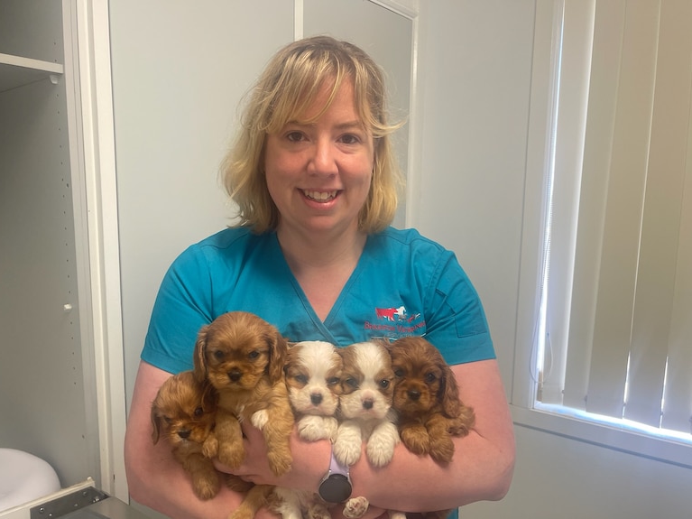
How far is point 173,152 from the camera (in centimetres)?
126

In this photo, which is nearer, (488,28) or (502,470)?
(502,470)

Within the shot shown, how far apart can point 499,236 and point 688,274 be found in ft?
1.88

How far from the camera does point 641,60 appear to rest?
58.3 inches

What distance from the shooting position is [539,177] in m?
1.71

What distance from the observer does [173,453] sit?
0.75 m

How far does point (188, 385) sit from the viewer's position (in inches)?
27.6

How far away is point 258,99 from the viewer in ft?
2.91

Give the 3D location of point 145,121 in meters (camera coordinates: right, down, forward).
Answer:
(-0.47, -0.32, 1.19)

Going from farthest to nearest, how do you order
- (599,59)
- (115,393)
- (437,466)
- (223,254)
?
(599,59) → (115,393) → (223,254) → (437,466)

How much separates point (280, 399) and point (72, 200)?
2.36ft

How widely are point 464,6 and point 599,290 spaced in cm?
111

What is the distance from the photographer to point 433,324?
2.97ft

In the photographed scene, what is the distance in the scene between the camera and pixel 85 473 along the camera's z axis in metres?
1.17

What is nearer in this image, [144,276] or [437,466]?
[437,466]

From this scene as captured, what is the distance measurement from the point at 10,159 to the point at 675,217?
1.75 m

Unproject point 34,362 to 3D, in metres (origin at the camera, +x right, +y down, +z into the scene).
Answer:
(-0.77, 0.26, 1.26)

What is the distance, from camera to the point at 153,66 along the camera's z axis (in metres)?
1.19

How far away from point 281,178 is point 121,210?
0.50 metres

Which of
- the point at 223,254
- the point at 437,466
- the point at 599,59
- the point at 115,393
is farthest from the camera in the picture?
the point at 599,59

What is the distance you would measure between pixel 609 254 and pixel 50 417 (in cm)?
159

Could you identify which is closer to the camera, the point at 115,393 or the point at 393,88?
the point at 115,393

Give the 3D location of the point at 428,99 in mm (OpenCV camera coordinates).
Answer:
(316, -616, 1994)
